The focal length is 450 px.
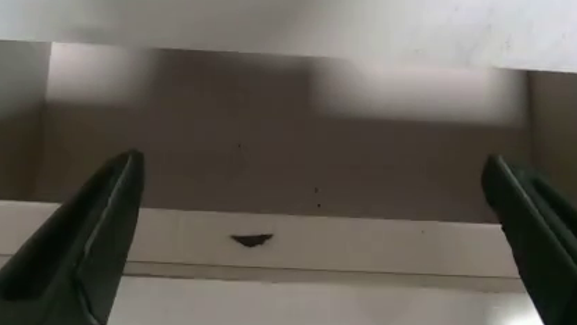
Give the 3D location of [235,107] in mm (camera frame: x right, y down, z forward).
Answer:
(-34, -35, 289)

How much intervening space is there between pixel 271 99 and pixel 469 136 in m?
0.131

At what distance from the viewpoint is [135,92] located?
10.82 inches

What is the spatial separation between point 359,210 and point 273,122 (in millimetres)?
78

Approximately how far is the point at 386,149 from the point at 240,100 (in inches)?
3.88

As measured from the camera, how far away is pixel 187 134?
0.914 ft

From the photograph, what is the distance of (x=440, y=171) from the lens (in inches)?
11.61

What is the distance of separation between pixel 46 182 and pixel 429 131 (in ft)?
0.789

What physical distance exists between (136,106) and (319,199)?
0.126 metres

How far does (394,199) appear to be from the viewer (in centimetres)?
29.2

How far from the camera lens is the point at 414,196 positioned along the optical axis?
293 mm

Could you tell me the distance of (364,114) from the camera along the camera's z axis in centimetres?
29.6

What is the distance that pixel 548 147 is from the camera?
0.278 metres

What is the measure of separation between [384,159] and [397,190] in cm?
2.2

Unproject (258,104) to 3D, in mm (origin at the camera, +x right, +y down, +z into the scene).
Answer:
(-19, -37, 292)

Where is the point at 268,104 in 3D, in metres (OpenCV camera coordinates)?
(-0.013, -0.037, 0.293)

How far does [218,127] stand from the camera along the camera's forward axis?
0.931ft

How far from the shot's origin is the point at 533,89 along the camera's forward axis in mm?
297
